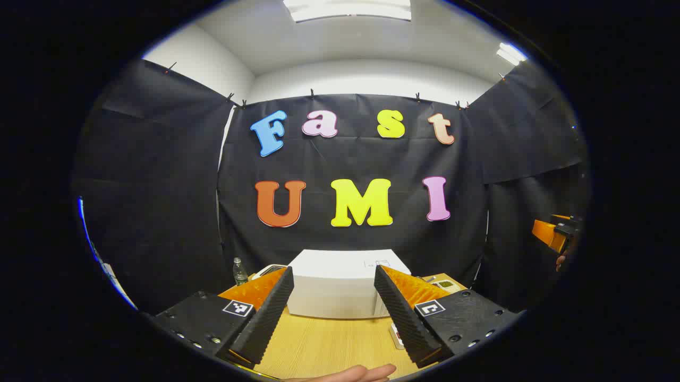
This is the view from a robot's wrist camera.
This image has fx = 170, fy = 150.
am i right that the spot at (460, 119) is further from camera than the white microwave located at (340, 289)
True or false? true
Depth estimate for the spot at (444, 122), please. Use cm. 93.7 cm
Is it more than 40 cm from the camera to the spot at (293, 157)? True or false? true
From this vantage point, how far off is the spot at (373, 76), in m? 1.098 m
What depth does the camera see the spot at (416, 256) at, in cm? 82.4 cm
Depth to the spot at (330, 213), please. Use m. 0.912 m
